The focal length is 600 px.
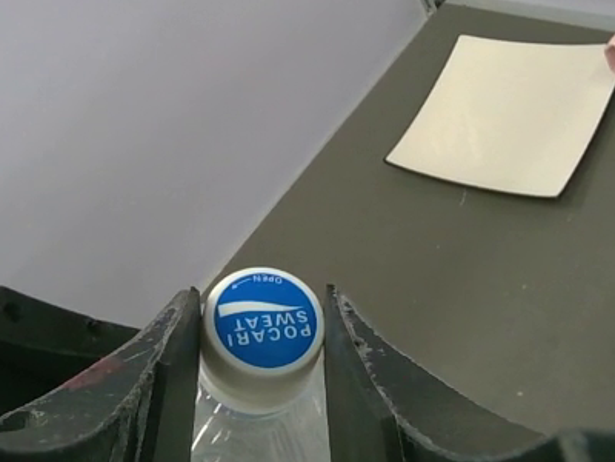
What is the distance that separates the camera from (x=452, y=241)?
2.186 feet

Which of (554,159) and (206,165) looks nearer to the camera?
(554,159)

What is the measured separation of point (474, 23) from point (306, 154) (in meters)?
0.294

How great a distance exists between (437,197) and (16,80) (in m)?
0.474

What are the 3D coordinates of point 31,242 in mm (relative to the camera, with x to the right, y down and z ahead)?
(-316, 13, 673)

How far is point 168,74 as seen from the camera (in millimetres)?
702

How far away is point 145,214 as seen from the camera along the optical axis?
0.755 metres

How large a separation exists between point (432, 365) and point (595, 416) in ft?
0.490

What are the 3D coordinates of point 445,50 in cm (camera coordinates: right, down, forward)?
(18.8, -24.9, 83.1)

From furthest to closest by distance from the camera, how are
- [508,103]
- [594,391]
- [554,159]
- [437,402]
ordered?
1. [508,103]
2. [554,159]
3. [594,391]
4. [437,402]

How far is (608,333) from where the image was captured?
1.783 feet

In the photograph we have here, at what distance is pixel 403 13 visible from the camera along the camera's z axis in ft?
2.966

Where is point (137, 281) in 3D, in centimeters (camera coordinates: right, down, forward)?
(-22.4, 6.6, 78.7)

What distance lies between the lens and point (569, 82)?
68.5cm

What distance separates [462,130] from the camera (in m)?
0.723

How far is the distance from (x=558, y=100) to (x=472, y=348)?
0.297 metres

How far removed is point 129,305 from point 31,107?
0.295 m

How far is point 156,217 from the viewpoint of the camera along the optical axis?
767 millimetres

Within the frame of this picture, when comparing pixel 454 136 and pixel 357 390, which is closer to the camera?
pixel 357 390

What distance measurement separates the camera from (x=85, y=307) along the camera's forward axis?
0.752 meters

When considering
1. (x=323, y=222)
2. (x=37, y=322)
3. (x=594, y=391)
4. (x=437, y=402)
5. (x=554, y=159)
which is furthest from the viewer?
(x=323, y=222)

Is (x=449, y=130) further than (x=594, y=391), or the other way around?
(x=449, y=130)

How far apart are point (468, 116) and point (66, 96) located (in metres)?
0.462
